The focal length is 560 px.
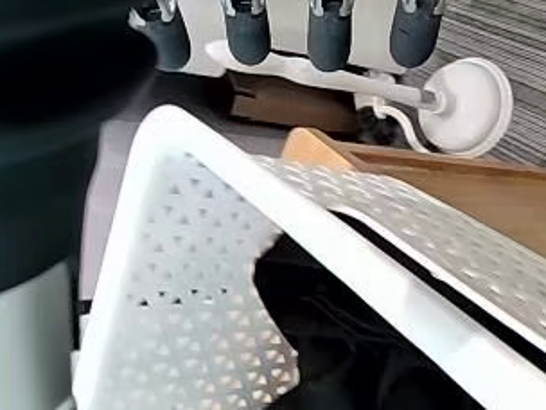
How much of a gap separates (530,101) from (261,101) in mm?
339

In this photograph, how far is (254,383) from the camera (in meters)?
0.336

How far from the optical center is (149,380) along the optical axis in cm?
30.2

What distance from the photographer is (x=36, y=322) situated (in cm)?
6.9

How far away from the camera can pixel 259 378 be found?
336 mm

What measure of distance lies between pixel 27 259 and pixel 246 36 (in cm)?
14.0

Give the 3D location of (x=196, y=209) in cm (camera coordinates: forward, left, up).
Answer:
(26.7, 3.6, -0.2)

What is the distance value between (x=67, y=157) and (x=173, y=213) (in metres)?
0.200

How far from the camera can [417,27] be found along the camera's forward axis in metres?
0.170

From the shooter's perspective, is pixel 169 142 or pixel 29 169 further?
pixel 169 142

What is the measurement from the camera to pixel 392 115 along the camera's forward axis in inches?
31.20

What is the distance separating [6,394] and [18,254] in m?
0.018

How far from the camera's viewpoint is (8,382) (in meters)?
0.069

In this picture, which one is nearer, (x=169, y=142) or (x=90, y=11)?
(x=90, y=11)

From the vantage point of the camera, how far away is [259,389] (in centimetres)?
34.0

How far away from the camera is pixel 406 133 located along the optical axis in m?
0.807

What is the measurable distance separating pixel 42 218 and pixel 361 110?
0.736 m

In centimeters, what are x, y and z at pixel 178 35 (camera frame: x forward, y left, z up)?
(18.9, 3.2, 5.7)

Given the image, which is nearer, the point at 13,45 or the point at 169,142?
the point at 13,45

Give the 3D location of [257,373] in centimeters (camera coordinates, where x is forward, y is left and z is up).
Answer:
(33.3, 0.9, -9.7)

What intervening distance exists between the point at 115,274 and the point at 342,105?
0.544 meters
